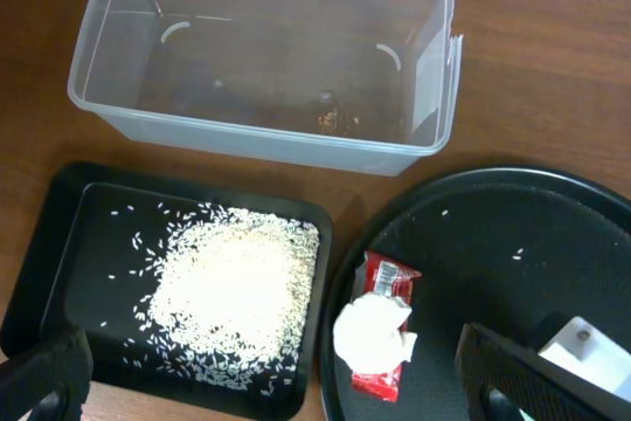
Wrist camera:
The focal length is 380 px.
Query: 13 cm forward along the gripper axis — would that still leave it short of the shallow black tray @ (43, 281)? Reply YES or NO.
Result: YES
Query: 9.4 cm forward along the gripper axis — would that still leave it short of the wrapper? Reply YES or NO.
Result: YES
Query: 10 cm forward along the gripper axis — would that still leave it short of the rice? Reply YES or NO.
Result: YES
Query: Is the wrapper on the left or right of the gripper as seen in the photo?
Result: Right, that's it.
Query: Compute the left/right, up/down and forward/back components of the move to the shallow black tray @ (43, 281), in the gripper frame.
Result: It's 22.4 cm left, 14.8 cm down and 22.4 cm forward in the gripper's frame.
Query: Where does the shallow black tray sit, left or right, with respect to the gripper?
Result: Left, I think.
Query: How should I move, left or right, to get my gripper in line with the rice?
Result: Easy: left.
